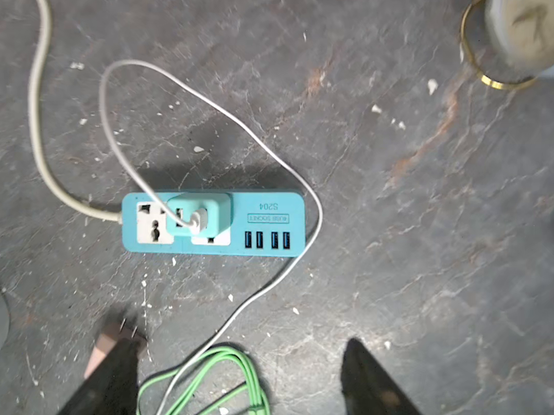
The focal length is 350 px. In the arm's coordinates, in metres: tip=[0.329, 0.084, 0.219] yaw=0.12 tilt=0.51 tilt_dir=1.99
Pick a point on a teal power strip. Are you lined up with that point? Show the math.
Teal power strip: at (266, 232)
Where the gripper would land: (284, 230)
Offset right in the image ≈ -0.014 m
Offset up in the image ≈ -0.001 m
Image right, in the arm's axes = (cos(yaw), sin(yaw)) = (cos(0.12), sin(0.12)) = (0.993, 0.120)
Image up, in the arm's axes = (-sin(yaw), cos(yaw)) = (-0.120, 0.993)
Move = offset right · image right + offset up · image up = -0.014 · (0.993, 0.120) + (-0.001) · (-0.120, 0.993) = (-0.014, -0.003) m
Goal = tip + move = (0.329, 0.084) + (-0.014, -0.003) = (0.315, 0.081) m
Distance to move = √((-0.014)² + (-0.003)²) = 0.014 m
Lined up (within 0.02 m)? 0.014 < 0.02, so yes
